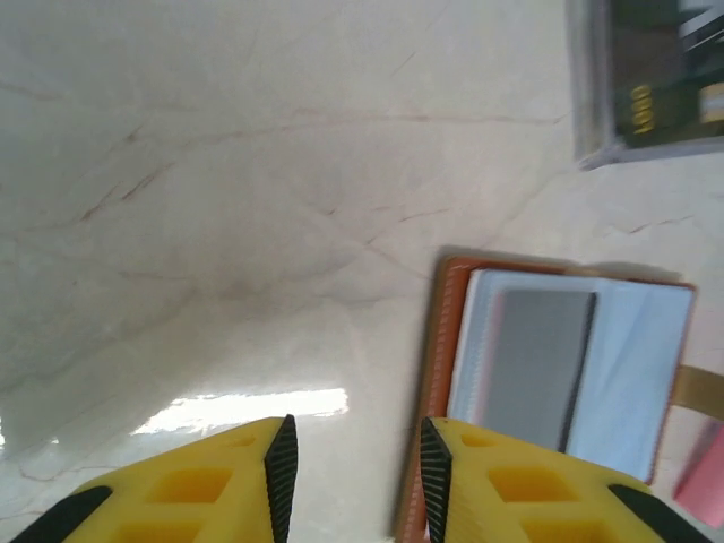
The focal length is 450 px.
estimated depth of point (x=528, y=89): 5.8 in
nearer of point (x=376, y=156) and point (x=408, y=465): point (x=376, y=156)
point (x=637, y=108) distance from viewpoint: 5.9 in
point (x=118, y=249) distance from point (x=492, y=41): 4.8 in
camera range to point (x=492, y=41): 5.3 in
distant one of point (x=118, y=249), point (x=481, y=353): point (x=481, y=353)
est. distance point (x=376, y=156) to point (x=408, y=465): 4.0 in
